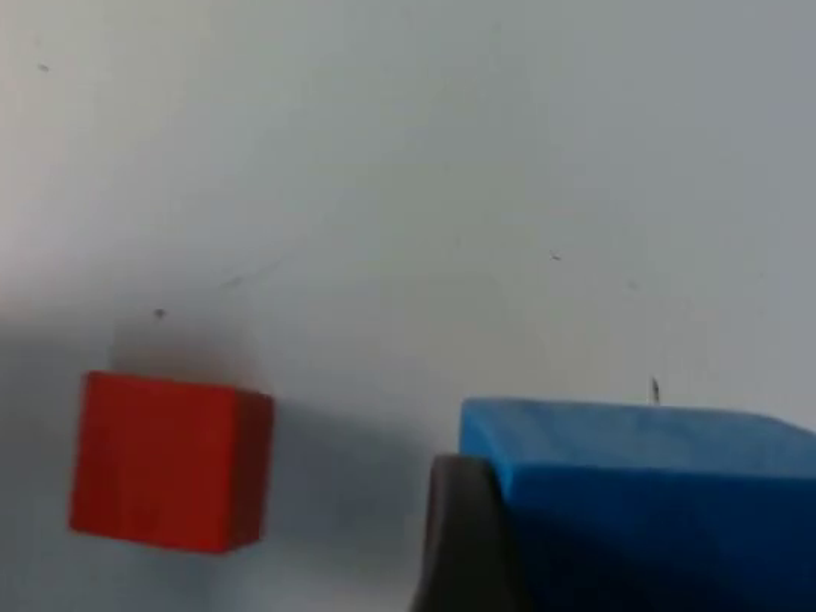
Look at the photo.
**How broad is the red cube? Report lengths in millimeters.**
About 65 mm

